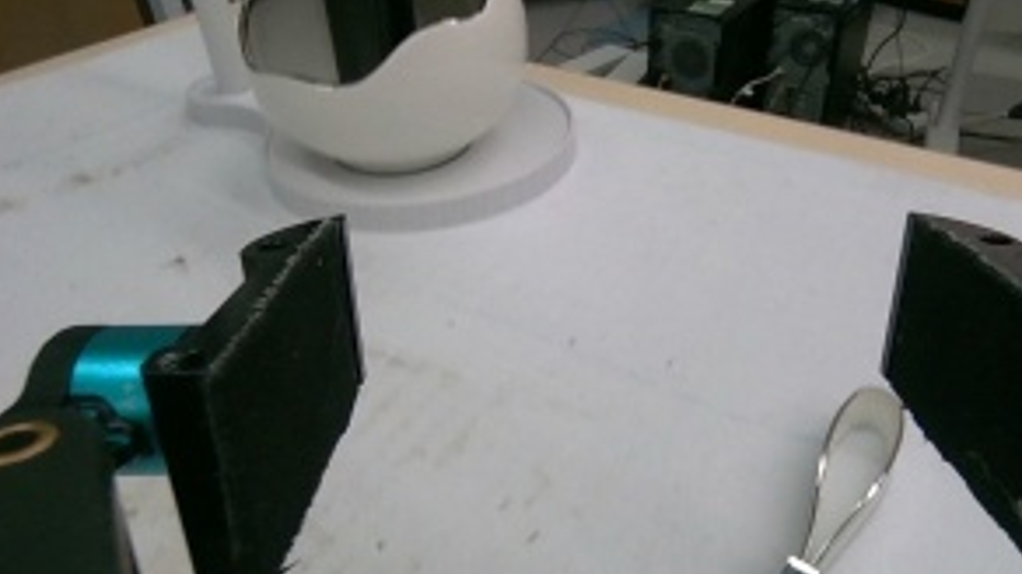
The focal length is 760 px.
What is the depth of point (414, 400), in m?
0.270
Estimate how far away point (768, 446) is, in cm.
24.9
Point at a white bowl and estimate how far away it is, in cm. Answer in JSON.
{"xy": [390, 120], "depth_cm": 33.3}
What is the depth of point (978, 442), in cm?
9.3
